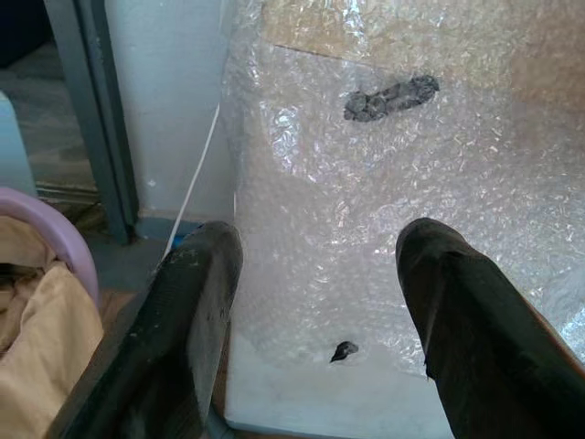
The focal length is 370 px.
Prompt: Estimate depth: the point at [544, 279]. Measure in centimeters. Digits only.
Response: 27.9

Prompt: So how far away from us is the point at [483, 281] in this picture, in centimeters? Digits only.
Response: 6.8

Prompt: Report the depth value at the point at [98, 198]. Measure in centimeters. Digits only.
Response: 111.3

